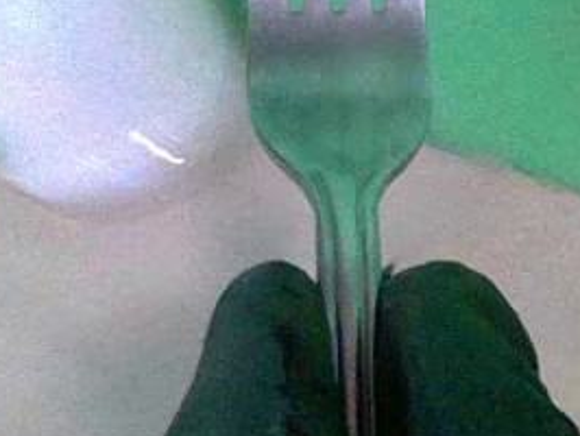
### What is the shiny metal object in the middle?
It is a metal fork.

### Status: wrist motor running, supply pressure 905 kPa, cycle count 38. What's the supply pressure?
The supply pressure is 905 kPa.

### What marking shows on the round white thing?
A short bright white streak

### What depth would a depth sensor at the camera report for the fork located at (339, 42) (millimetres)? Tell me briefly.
Around 112 millimetres.

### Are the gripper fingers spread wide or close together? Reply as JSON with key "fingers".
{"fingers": "close together"}

